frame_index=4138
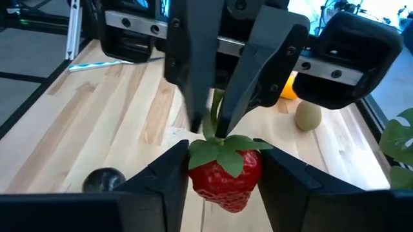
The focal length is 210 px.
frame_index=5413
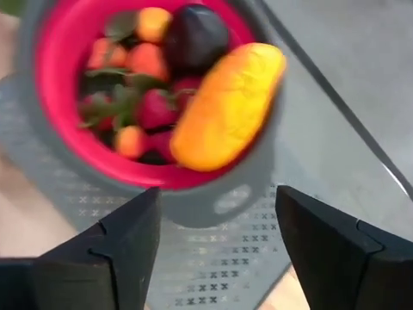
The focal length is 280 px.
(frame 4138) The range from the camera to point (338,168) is 39.2 cm.
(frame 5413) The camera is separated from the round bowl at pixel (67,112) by 21.2 cm.
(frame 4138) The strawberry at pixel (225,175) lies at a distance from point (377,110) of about 57.5 cm.
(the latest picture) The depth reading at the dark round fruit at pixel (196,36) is 21.9 cm.
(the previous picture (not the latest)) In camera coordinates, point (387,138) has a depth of 28.5 cm.
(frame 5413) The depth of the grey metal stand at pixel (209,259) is 27.7 cm.
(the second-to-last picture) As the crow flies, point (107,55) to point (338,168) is 42.6 cm.
